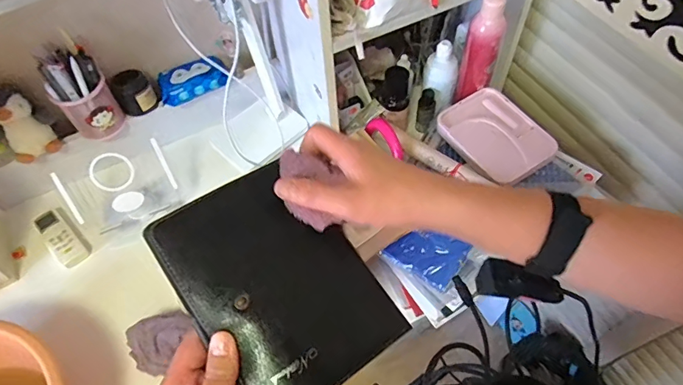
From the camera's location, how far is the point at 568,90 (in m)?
0.819

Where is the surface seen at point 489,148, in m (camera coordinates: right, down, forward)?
(0.244, -0.073, 0.742)

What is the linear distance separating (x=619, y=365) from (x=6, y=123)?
1.314 metres

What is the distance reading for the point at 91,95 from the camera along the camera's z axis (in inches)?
28.62

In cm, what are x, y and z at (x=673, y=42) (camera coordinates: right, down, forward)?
(44.5, -20.1, 60.5)

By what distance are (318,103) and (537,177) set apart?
1.243 ft

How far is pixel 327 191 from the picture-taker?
35.2cm

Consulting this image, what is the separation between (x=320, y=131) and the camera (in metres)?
0.390

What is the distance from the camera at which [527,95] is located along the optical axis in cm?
91.4

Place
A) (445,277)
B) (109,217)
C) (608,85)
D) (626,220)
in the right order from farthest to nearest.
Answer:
(109,217) → (608,85) → (445,277) → (626,220)

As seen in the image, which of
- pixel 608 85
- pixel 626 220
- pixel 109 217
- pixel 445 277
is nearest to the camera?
pixel 626 220

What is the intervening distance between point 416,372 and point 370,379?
0.133 metres

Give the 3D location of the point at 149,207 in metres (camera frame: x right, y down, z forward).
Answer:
(-0.345, 0.027, 0.810)

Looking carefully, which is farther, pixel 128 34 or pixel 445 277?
pixel 128 34

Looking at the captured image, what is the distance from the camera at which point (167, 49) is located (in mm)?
820

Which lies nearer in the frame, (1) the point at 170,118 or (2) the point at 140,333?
(2) the point at 140,333

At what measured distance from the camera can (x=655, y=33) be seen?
2.040 feet

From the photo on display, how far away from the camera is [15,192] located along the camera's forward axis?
34.26 inches

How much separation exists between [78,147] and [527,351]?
116.2 cm

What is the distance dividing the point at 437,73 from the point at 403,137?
5.46 inches

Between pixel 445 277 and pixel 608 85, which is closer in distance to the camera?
pixel 445 277

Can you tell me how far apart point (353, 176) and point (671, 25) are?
1.754ft

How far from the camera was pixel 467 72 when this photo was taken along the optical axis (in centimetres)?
79.2
